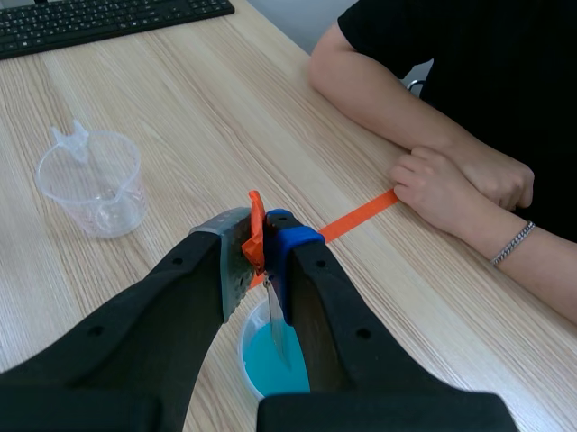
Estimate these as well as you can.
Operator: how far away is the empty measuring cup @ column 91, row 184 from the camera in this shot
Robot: 40.0 cm
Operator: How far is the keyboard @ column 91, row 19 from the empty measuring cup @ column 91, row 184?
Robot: 38.0 cm
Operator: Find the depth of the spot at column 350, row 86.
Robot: 49.9 cm
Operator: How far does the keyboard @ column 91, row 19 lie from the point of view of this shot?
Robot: 59.8 cm
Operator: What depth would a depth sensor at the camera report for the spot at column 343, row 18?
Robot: 49.9 cm
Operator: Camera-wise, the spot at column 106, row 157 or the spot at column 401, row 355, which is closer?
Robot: the spot at column 401, row 355
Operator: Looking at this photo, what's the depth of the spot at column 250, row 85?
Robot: 56.5 cm
